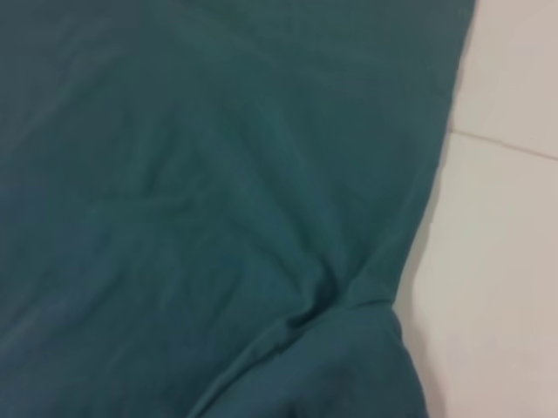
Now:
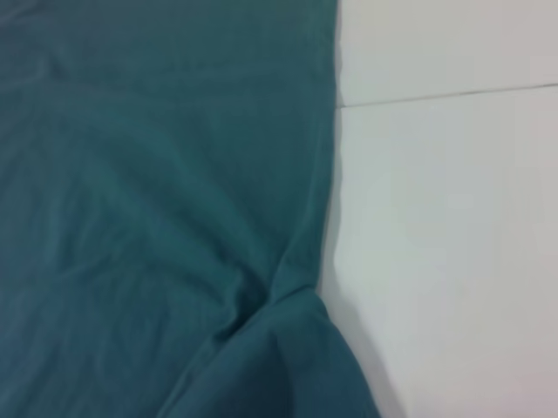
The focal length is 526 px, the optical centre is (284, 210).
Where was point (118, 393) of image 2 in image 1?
[180, 341]
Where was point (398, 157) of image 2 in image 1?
[496, 202]
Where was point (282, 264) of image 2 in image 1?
[365, 272]
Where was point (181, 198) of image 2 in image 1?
[275, 169]
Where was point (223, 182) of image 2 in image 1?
[319, 167]
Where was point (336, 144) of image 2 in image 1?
[437, 167]
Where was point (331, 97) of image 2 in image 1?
[443, 117]
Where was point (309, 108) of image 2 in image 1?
[419, 121]
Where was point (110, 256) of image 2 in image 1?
[194, 202]
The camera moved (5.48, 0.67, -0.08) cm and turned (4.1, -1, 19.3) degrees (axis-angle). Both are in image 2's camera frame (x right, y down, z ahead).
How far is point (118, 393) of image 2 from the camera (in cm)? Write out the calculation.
Match in image 1: (180, 341)
Lens distortion: small
Without the rotation = (180, 341) rotated by (-4.1, 1, -19.3) degrees = (244, 407)
Disparity in x = 244 − 118 = 126 px
Pixels from centre = 244 − 284 = -40 px
Depth = (focal length × move right − pixels from centre × move ahead) ÷ disparity = (526 × 5.48 − (-40) × (-0.08)) ÷ 126 = (2882.48 − 3.2) ÷ 126 = 2879.28 ÷ 126 = 22.9 cm
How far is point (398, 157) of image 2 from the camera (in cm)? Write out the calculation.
Match in image 1: (496, 202)
Lens distortion: small
Without the rotation = (496, 202) rotated by (-4.1, 1, -19.3) degrees = (497, 168)
Disparity in x = 497 − 398 = 99 px
Pixels from centre = 497 − 284 = 213 px
Depth = (focal length × move right − pixels from centre × move ahead) ÷ disparity = (526 × 5.48 − 213 × (-0.08)) ÷ 99 = (2882.48 − (-17.04)) ÷ 99 = 2899.52 ÷ 99 = 29.3 cm
